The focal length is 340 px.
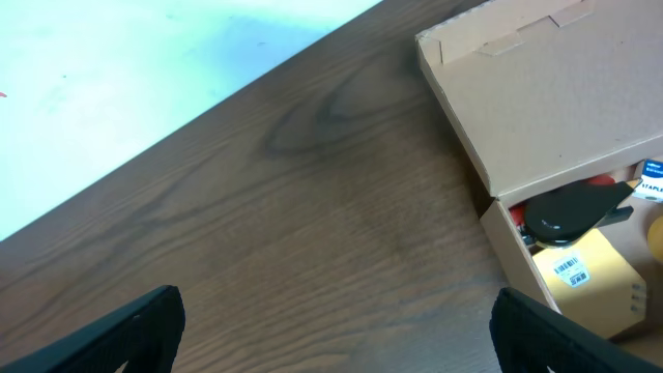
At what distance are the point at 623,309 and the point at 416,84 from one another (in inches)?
11.18

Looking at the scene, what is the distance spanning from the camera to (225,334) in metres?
0.375

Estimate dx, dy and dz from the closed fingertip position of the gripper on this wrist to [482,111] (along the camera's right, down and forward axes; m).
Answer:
(0.120, -0.095, 0.174)

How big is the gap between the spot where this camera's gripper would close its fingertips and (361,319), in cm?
26.6

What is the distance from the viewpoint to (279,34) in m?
0.405

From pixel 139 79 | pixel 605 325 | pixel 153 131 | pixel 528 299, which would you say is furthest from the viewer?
pixel 153 131

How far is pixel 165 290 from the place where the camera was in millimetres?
89

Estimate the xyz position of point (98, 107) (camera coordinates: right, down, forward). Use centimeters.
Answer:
(-27.0, -9.1, 38.1)

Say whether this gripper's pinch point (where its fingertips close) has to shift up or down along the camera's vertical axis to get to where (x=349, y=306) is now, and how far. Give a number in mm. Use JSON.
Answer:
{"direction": "down", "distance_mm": 89}

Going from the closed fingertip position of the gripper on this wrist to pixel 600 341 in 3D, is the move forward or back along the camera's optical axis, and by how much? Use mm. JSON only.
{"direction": "back", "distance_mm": 31}

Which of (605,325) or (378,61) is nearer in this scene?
(605,325)

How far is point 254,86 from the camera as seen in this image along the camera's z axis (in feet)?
1.471

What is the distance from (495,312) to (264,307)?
31.8 centimetres

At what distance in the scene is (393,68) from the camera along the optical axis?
0.400 metres

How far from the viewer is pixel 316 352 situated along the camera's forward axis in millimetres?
344

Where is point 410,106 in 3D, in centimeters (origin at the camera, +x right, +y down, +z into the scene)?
(8.7, -9.2, 38.2)

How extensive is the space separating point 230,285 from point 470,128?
30.4cm

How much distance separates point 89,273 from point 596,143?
57.5 cm

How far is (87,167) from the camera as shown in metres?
0.456

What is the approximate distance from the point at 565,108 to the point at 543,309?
0.752ft

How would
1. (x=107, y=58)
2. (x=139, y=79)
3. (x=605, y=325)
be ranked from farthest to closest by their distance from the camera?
(x=139, y=79) → (x=107, y=58) → (x=605, y=325)

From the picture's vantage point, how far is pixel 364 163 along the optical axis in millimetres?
380

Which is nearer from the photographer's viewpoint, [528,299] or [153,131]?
[528,299]

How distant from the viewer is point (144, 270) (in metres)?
0.424

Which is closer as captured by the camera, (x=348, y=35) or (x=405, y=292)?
(x=405, y=292)

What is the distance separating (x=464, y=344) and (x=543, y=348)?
27.3cm

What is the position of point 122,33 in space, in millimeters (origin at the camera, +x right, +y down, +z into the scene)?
(-205, -149, 323)
